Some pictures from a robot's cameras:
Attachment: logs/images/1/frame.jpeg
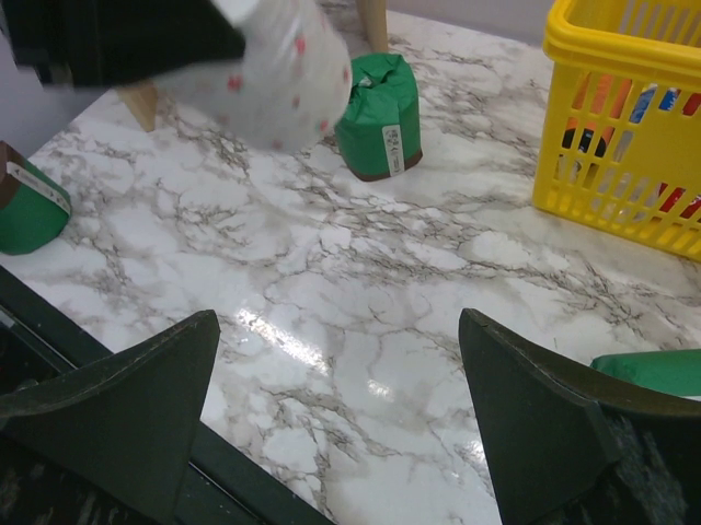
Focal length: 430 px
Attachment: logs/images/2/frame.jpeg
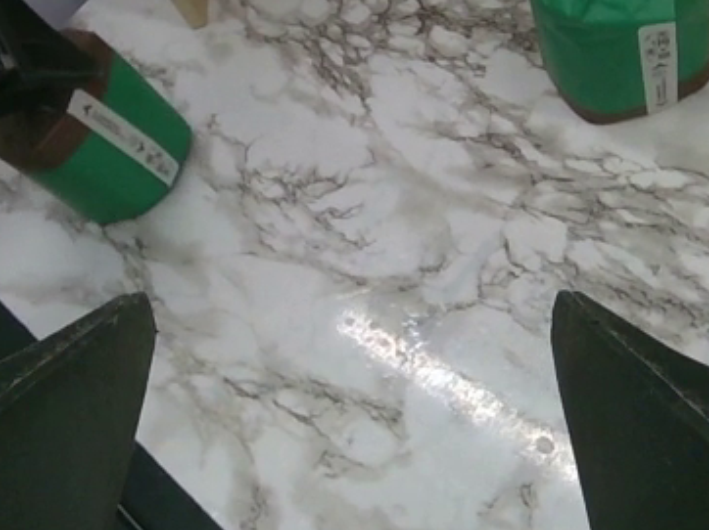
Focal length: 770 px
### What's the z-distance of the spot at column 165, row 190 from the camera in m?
0.594 m.

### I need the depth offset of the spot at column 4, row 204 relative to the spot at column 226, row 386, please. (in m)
0.153 m.

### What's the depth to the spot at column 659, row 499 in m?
0.094 m.

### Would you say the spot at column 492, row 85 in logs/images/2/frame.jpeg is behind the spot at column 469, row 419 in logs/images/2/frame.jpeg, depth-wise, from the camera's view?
Yep.

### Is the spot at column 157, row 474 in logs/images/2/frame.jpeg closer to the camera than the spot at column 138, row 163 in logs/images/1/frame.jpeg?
Yep.

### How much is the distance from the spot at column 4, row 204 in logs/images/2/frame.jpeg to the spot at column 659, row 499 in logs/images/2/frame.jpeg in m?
0.671 m.

